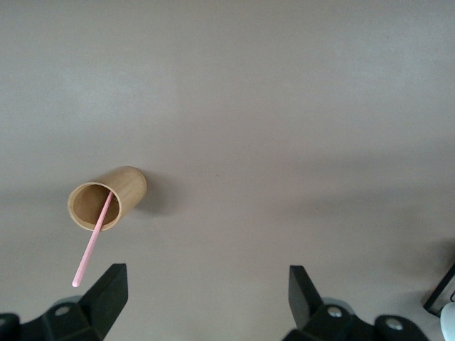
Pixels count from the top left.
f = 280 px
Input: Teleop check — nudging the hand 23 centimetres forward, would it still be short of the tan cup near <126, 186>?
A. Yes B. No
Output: A
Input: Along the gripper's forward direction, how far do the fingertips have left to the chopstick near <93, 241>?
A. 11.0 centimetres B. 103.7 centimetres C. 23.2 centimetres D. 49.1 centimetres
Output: C
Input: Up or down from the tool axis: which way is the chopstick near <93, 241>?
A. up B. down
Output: B
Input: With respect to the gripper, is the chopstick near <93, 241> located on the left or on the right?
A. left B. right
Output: A
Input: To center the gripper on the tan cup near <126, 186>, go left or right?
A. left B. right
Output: A
